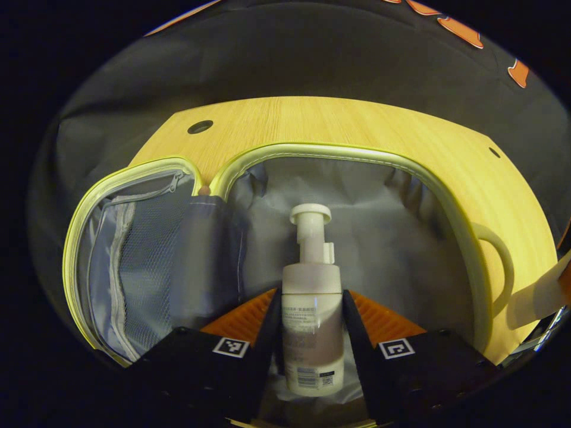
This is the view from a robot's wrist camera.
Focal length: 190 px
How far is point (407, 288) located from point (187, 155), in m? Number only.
0.406
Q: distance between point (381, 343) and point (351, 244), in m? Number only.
0.136
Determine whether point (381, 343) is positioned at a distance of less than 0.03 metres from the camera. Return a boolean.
False
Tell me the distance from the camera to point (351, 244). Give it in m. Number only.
0.188
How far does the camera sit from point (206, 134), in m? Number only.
0.345
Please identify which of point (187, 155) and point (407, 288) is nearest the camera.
point (407, 288)
